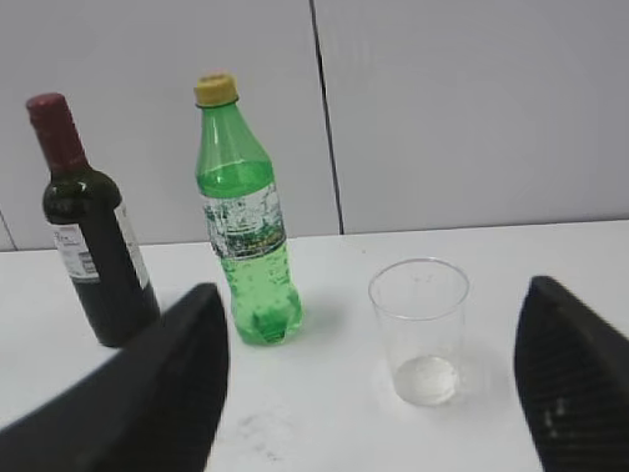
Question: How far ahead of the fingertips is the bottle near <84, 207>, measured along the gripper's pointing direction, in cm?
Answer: 35.0

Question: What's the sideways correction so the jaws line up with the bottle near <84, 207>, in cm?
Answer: 22.3 to the left

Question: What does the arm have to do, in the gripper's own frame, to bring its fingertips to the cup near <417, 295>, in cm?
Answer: 3.9 to the right / 18.8 down / 30.2 forward

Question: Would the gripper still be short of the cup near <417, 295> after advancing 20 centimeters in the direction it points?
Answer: yes

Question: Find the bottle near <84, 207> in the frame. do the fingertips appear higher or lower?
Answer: lower

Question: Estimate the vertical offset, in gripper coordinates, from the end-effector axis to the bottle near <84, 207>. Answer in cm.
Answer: 13.1 down

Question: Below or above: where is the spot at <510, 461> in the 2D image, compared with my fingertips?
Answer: below

